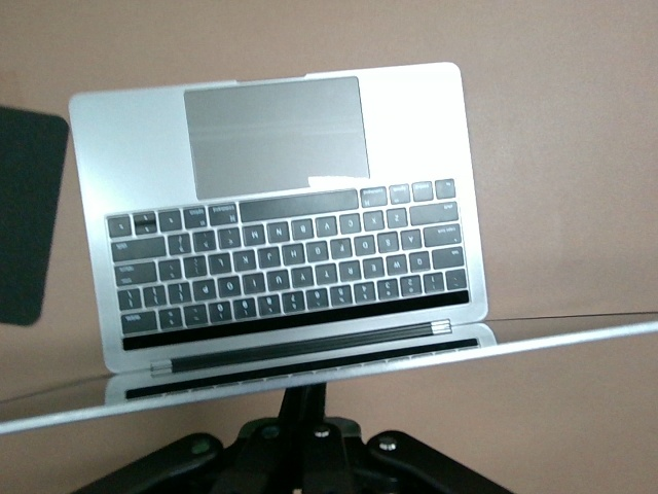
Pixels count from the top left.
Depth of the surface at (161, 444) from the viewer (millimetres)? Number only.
310
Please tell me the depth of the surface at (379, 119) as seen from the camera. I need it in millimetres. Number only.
316
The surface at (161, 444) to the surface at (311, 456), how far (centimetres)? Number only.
26.3
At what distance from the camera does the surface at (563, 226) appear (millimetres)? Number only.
335
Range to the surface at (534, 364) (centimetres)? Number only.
33.5
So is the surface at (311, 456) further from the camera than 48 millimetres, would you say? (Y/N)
Y
